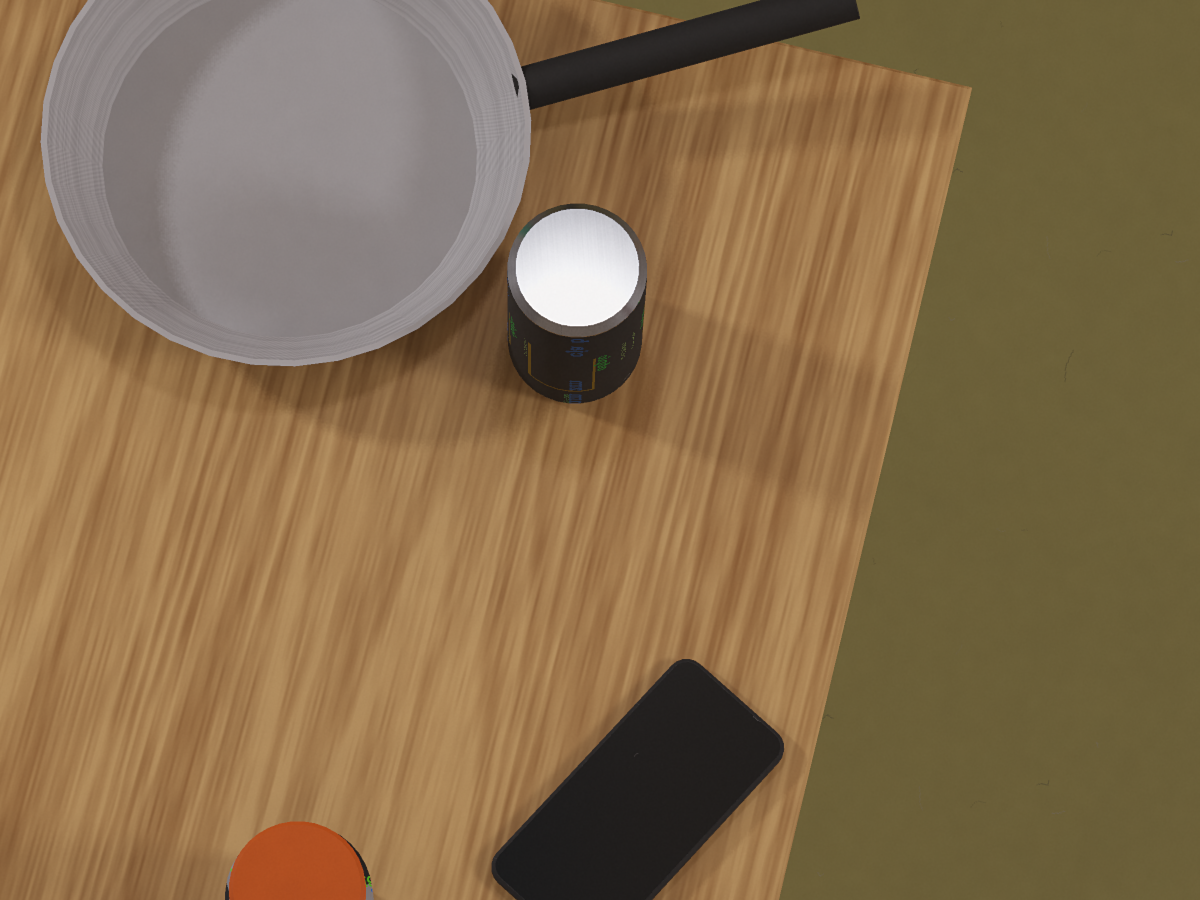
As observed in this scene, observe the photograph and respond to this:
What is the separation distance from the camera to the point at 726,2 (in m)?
3.573

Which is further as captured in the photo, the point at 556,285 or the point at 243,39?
the point at 243,39

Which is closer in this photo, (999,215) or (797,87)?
(797,87)

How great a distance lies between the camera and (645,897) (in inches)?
95.85

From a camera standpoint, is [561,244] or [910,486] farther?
[910,486]

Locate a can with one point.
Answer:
[576, 302]

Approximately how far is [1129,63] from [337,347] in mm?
1214

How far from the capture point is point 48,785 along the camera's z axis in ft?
8.048

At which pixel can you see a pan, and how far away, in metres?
(319, 155), 2.536 metres

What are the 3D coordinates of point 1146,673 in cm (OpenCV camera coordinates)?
(36.9, 15.1, 344.8)

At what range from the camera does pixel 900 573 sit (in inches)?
136.39

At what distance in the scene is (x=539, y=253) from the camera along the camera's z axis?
2.400 metres

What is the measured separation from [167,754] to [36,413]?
0.602 ft

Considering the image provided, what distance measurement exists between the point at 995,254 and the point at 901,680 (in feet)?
1.017

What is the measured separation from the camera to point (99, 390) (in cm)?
250.6

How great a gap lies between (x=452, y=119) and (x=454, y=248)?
0.069m

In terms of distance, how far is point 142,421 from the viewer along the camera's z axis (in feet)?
8.210

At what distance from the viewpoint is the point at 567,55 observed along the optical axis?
2.509 metres

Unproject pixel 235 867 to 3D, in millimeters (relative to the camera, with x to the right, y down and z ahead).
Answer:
(-166, 190, 2316)
